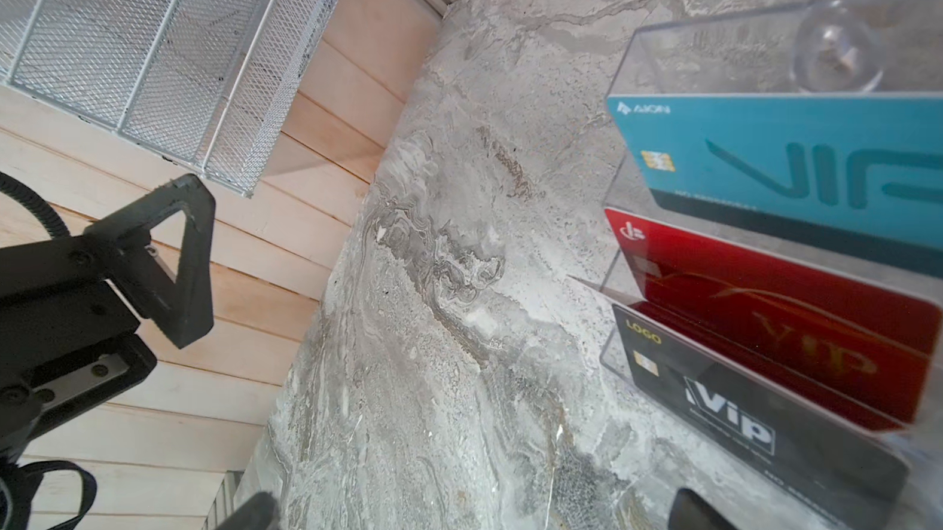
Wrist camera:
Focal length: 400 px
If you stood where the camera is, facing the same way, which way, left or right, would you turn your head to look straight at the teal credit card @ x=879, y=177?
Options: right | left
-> right
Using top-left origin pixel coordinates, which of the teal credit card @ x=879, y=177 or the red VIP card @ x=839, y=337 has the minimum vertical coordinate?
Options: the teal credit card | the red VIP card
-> the teal credit card
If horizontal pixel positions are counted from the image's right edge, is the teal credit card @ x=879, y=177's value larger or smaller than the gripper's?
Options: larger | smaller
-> smaller
